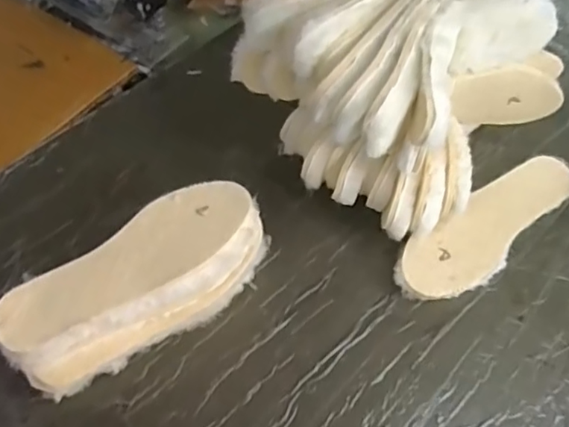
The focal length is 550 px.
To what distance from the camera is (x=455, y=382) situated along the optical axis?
547 mm

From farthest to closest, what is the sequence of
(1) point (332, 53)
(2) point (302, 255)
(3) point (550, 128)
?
1. (3) point (550, 128)
2. (2) point (302, 255)
3. (1) point (332, 53)

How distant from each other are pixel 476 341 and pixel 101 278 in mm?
378

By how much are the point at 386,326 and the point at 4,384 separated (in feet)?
1.25

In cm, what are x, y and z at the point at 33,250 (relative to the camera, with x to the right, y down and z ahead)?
(-28.6, 4.2, 63.7)

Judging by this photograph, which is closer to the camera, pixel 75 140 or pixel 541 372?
pixel 541 372

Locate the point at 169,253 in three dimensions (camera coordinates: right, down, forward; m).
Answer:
(-0.108, 0.038, 0.524)

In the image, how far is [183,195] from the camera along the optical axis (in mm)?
552

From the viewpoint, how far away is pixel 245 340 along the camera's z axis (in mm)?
572

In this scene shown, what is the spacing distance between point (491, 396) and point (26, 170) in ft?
1.95

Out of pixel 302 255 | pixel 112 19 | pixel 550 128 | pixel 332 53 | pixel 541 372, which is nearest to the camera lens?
pixel 332 53

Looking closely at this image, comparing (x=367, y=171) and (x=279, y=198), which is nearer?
(x=367, y=171)

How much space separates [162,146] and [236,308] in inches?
10.03

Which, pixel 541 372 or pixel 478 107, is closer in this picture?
pixel 541 372

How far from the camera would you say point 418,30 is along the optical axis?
1.586 feet

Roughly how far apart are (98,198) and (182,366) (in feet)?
0.77

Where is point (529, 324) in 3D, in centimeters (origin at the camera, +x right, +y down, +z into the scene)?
(25.7, 11.6, 57.8)

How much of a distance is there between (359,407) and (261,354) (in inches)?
4.34

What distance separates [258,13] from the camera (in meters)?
0.52

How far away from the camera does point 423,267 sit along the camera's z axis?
1.942 ft

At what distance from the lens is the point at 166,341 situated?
0.57 metres

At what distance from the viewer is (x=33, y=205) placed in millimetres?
674

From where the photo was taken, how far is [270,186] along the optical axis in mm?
671
